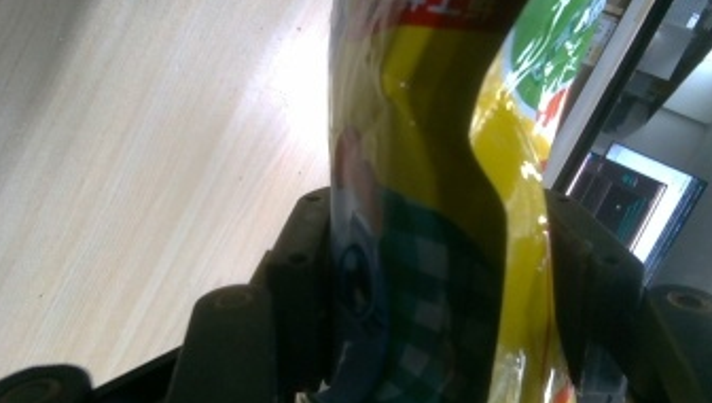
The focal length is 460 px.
Would you say the point at <651, 348> is behind the point at <75, 215>, depth-wise, from the camera's view? True or false?
Answer:
false
how far is the bag located at <439, 191> from the point at <651, 348> in real life
Answer in a sentence.
Answer:
The straight-line distance between the point at <651, 348> and the bag located at <439, 191> is 39 mm.
How far off is the bag located at <439, 191> from whoever took this picture? Answer in a sentence.
Answer:
In camera coordinates, the bag located at <439, 191> has a depth of 66 mm.
The point at <28, 219> is less than 90 mm from camera, true? True or false?
Answer:
false
The point at <395, 158> — depth? Answer in a sentence.
Answer:
The point at <395, 158> appears at a camera distance of 68 mm.
nearer the camera? the point at <20, 202> or the point at <467, 376>
Answer in a sentence.
Answer:
Comparing the point at <20, 202> with the point at <467, 376>, the nearer to the camera is the point at <467, 376>.
Estimate the distance between the camera and the point at <79, 268>. Answer in a sentence.
Answer:
The camera sees the point at <79, 268> at a depth of 226 mm.
What's the 3D distance the point at <395, 158> to the point at <79, 268>? Answer in a sentence.
Answer:
Measured in 3D, the distance from the point at <395, 158> to the point at <79, 268> is 212 mm.
